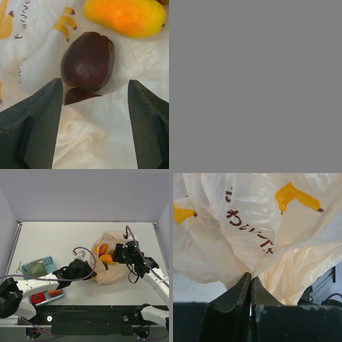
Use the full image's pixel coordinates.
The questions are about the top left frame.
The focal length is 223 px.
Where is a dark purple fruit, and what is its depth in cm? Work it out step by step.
Pixel: (88, 60)
Endpoints: (80, 87), (97, 33)
Apparent size = sqrt((97 - 80)**2 + (87 - 33)**2) = 57 px
Physical size ~ 7.8 cm
Depth = focal length * physical size / apparent size = 223 * 7.8 / 57 = 30.5 cm
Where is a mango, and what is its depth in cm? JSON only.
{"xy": [124, 12], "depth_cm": 29.3}
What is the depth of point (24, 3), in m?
0.390
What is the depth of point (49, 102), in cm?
10.9
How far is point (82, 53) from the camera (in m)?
0.294
